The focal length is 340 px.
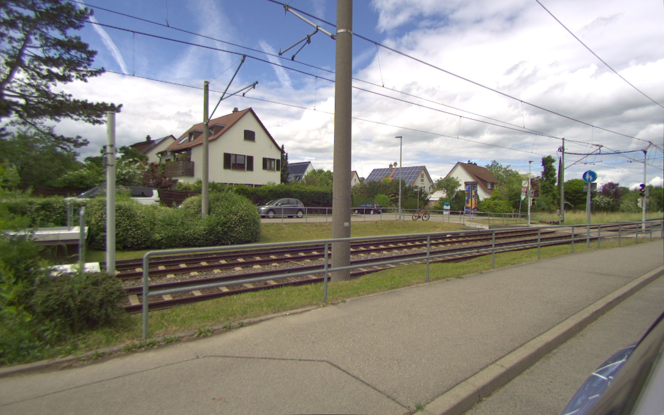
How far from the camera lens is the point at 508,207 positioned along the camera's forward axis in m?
42.6

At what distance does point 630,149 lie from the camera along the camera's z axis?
3053 cm

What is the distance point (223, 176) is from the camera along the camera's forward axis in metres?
32.0

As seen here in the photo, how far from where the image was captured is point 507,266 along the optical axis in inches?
314

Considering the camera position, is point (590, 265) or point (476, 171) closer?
point (590, 265)

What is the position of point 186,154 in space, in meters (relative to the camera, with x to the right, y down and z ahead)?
(-12.20, -4.06, 29.64)

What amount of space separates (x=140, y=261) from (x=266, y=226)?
809cm

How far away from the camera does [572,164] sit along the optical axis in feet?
112

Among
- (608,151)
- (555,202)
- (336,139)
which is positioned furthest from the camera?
(555,202)

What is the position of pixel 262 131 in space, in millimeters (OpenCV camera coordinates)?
(-6665, -7072, 35197)

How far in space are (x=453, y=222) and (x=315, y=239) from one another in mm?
23082

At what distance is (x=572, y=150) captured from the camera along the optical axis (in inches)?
1349

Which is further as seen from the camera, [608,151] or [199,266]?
[608,151]

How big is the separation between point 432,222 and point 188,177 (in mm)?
20596

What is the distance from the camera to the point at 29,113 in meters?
31.1

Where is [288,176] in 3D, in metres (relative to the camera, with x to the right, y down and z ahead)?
(-8.34, -5.62, 74.28)

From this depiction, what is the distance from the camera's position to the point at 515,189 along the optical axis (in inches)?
1715

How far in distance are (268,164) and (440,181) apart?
22761 millimetres

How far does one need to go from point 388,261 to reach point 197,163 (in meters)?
23.2

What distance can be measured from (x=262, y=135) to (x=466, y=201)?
2748cm

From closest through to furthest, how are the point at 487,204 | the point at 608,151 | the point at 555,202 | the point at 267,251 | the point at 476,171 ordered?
the point at 267,251
the point at 608,151
the point at 487,204
the point at 555,202
the point at 476,171

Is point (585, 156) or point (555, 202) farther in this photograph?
point (555, 202)

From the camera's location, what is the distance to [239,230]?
51.8 feet
